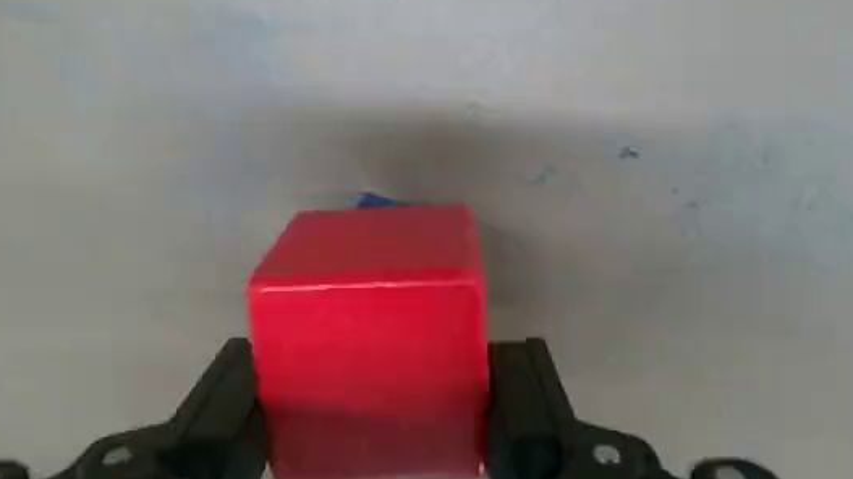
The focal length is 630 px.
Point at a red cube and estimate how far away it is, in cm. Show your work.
Location: (366, 296)
Edge pixels: (255, 349), (486, 339)
Size in the image = √((486 - 255)² + (349 - 339)²) = 231 px
Actual size ≈ 4.3 cm
Distance = focal length · actual size / size in the image = 630 · 4.3 / 231 = 11.7 cm
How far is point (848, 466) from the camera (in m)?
0.26
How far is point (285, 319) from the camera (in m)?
0.12
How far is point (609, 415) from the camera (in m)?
0.25
